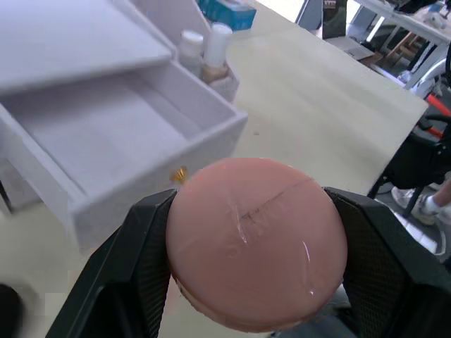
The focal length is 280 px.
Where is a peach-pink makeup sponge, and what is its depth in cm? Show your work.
Position in the image: (256, 239)
Endpoints: (167, 245), (346, 245)
Apparent size = 346 − 167 = 179 px
Actual size ≈ 4.9 cm
Depth = focal length × actual size ÷ apparent size = 280 × 4.9 ÷ 179 = 7.7 cm
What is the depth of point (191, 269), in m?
0.069
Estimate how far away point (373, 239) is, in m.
0.065
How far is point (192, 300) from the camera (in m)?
0.068
